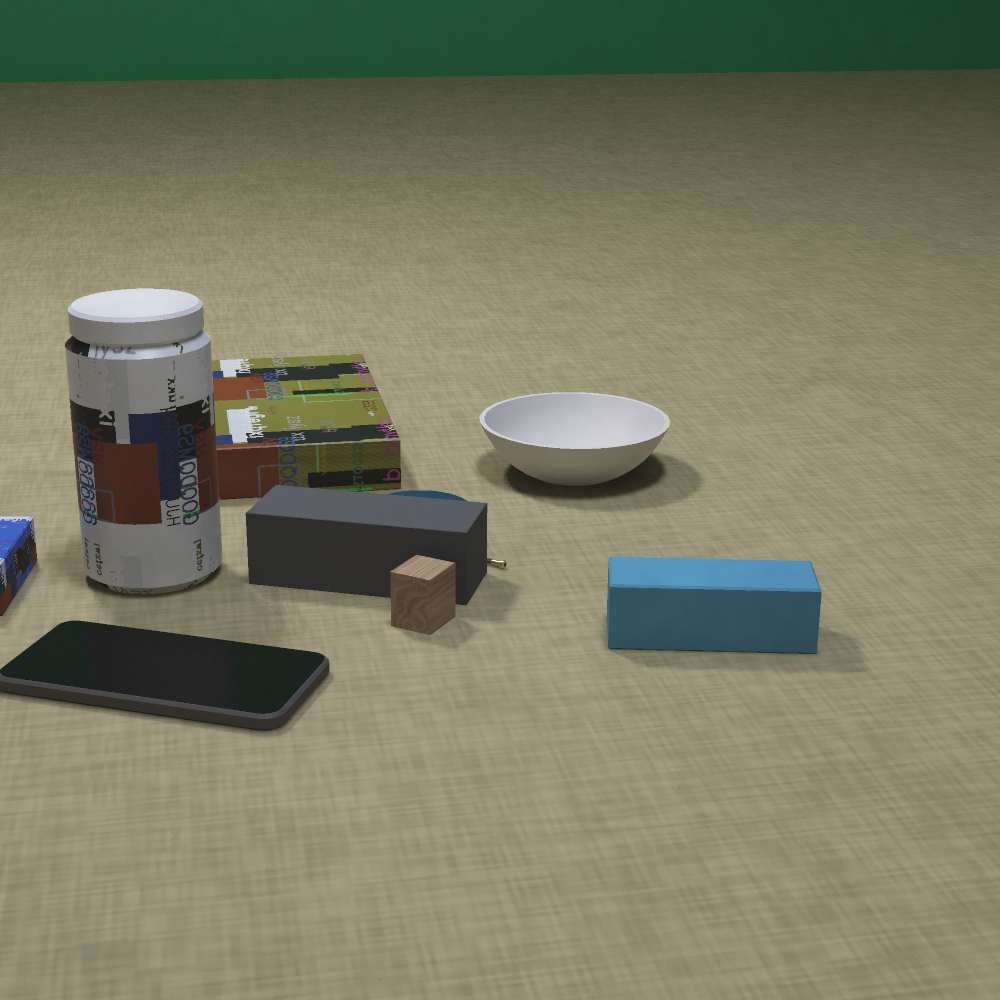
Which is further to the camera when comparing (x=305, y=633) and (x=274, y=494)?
(x=274, y=494)

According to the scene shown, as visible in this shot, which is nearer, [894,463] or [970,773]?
[970,773]

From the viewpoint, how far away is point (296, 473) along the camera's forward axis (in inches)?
39.51

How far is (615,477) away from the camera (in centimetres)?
102.6

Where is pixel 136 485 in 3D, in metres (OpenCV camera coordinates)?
(-0.183, -0.007, 0.839)

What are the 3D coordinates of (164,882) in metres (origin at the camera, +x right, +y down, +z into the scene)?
(-0.124, 0.141, 0.615)

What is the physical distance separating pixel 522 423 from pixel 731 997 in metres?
0.57

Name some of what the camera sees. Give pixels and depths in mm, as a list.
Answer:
- jar (144, 439): 831 mm
- block (361, 539): 856 mm

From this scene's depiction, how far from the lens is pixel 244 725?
28.57 inches

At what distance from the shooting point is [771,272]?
5.286ft

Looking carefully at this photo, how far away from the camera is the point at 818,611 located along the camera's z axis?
0.79 m

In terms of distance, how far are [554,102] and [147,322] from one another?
2.19 m

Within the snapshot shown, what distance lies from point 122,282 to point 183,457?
0.76 meters

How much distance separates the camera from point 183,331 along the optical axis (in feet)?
2.72

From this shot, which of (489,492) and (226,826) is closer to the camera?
(226,826)

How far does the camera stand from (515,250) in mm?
1702

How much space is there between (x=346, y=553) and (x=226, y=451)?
165mm

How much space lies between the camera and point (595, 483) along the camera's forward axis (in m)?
1.03
